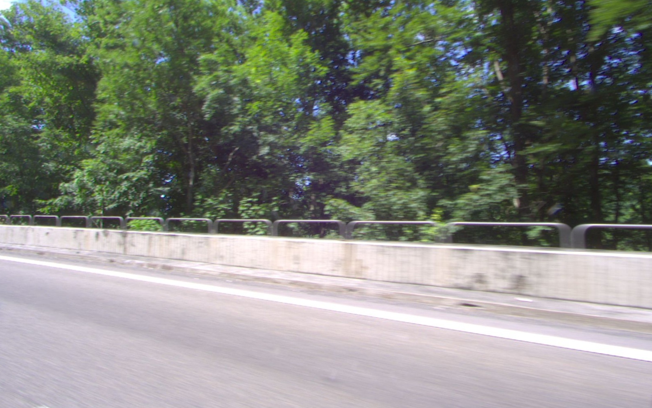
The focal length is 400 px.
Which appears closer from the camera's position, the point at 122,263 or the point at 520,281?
the point at 520,281

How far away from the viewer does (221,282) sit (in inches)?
329

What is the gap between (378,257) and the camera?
7558 millimetres

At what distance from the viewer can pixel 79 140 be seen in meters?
29.4

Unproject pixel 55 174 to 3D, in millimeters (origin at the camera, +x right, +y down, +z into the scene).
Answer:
(-16404, -1736, 24630)

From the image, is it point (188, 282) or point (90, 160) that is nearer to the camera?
point (188, 282)

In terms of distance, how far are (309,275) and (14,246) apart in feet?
42.0

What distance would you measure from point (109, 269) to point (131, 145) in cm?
1246

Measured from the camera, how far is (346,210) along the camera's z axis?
13.3 metres

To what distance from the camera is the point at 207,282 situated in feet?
27.4

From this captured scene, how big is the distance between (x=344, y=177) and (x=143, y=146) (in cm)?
1131

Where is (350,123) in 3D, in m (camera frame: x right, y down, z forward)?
(1.20, -3.79, 19.69)

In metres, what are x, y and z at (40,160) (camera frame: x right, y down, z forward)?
(-17.44, -2.52, 24.86)

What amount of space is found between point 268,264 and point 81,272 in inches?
182

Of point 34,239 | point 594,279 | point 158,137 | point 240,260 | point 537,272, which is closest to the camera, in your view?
point 594,279

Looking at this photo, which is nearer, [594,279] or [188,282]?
[594,279]

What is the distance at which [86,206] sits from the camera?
23.8m

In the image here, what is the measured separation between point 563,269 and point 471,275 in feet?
4.43

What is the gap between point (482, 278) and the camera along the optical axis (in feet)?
21.3

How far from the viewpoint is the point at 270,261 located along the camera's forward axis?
906 cm

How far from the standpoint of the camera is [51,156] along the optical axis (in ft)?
80.4

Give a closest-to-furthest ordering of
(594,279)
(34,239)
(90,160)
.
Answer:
(594,279) < (34,239) < (90,160)

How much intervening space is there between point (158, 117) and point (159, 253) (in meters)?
10.9
